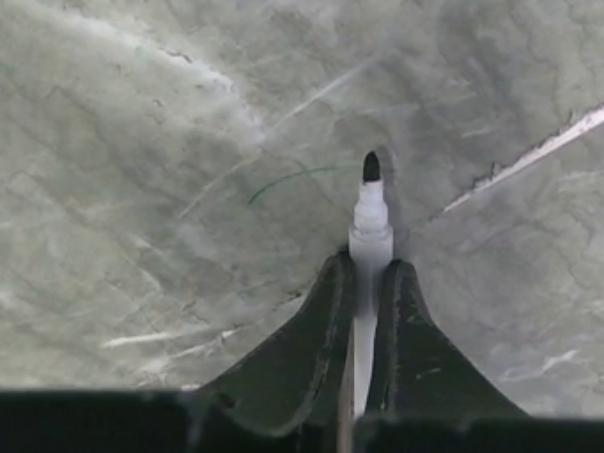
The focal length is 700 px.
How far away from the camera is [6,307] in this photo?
0.532 feet

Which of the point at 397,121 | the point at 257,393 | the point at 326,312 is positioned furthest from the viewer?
the point at 397,121

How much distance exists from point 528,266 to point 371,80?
0.06 metres

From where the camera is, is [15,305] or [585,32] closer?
[585,32]

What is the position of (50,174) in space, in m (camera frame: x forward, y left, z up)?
(0.144, 0.049, 0.011)

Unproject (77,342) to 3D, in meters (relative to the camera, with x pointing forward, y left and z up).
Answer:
(0.167, 0.050, -0.026)

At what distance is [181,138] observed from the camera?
0.456 ft

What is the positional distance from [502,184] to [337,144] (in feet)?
0.12

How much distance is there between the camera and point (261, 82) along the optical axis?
0.13 m

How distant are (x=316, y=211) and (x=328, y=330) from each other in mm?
47

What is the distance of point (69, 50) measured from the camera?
0.429ft

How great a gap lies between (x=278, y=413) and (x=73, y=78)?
86mm

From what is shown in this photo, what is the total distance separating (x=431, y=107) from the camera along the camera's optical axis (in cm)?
13.3

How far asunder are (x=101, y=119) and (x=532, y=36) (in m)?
0.08

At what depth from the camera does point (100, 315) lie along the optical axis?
0.16m

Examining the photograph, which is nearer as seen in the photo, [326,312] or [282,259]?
[326,312]

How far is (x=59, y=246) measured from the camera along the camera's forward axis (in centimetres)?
15.3

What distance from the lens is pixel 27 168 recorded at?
0.472 feet

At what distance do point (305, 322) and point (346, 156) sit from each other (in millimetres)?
44

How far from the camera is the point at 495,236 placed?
14.7 cm

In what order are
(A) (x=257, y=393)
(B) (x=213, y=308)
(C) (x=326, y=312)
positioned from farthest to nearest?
(B) (x=213, y=308), (C) (x=326, y=312), (A) (x=257, y=393)

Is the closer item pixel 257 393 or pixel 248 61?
pixel 257 393

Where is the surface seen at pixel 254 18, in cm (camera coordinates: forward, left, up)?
(12.6, 0.8, 3.8)
